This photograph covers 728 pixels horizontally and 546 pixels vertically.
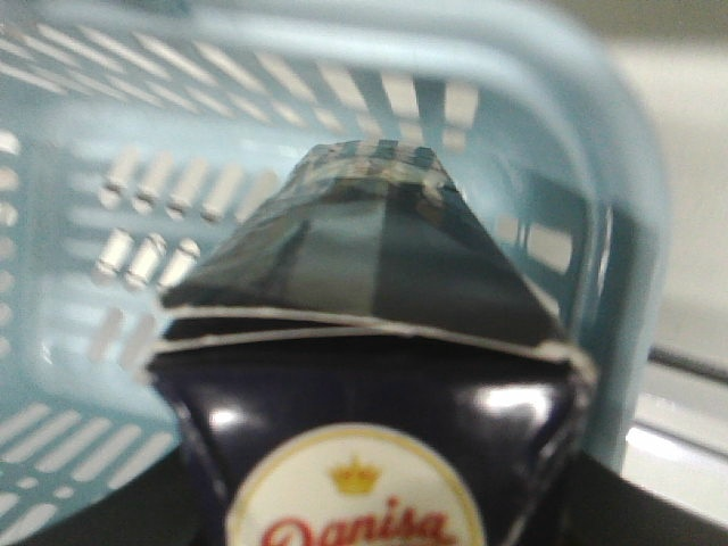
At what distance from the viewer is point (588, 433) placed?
0.114m

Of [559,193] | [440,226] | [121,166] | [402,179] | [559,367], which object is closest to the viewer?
[559,367]

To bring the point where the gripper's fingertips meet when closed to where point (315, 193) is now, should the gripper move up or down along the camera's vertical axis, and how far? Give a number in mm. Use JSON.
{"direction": "up", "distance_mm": 42}

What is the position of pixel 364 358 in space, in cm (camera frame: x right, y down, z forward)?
(0.0, 1.1, 6.0)

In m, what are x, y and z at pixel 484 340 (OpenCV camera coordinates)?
(0.013, 0.010, 0.063)

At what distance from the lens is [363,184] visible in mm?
111

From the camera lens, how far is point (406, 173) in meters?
0.125

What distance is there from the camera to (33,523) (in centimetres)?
22.8

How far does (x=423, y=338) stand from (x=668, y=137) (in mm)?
249

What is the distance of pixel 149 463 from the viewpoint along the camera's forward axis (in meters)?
0.267

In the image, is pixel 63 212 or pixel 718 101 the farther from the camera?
pixel 63 212

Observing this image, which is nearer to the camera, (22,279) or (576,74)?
(576,74)

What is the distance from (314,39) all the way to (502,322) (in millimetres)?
86

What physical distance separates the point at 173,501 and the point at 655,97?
28.0 centimetres

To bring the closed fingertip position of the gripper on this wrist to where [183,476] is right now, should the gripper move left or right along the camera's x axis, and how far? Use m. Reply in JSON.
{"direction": "left", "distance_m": 0.023}

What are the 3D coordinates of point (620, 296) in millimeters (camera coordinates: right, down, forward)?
(55, 9, 122)

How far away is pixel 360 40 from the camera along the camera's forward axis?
120mm

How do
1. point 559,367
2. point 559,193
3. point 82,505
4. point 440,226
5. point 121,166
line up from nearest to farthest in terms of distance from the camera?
point 559,367 → point 440,226 → point 559,193 → point 82,505 → point 121,166

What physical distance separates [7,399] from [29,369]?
0.018 metres

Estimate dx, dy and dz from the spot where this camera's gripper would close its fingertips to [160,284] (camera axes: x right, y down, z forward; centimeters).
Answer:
(-10.5, -1.4, 17.1)

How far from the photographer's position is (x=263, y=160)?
27.0cm

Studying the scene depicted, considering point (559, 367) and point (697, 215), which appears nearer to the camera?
point (559, 367)

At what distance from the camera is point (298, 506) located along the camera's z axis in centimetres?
6.0

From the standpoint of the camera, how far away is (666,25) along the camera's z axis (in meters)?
0.279

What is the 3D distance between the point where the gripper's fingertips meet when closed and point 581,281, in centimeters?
5.6

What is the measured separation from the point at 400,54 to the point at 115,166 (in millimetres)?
216
